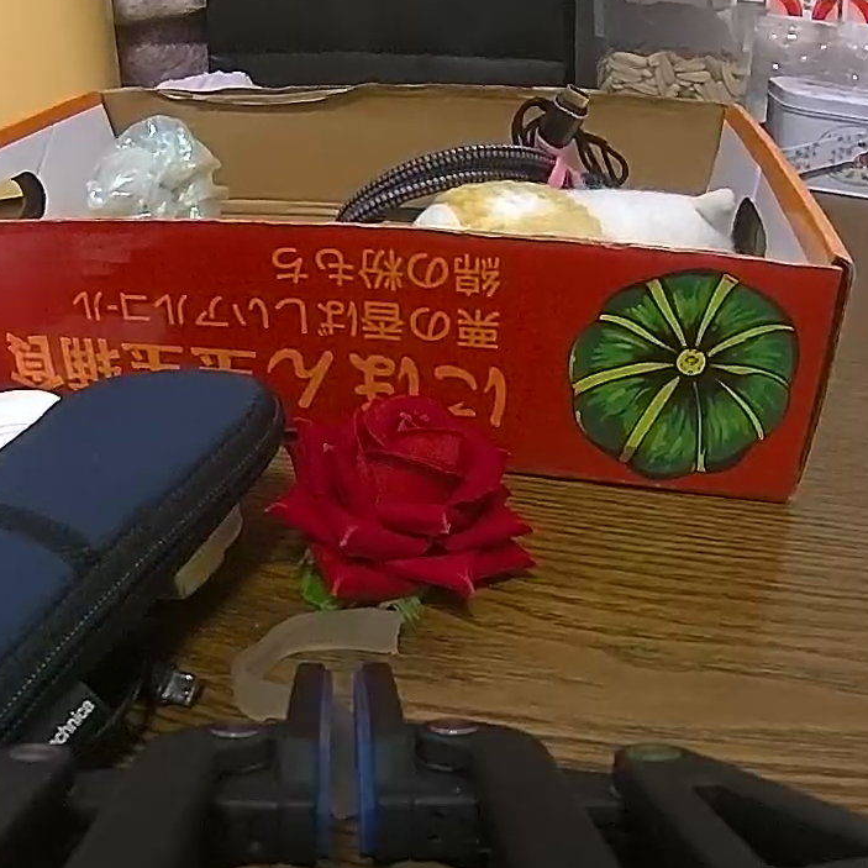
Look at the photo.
3D distance between the red fabric rose near [399, 508] and the red cardboard box near [611, 363]: 2.7 in.
the red fabric rose near [399, 508] width (real): 1.8 in.
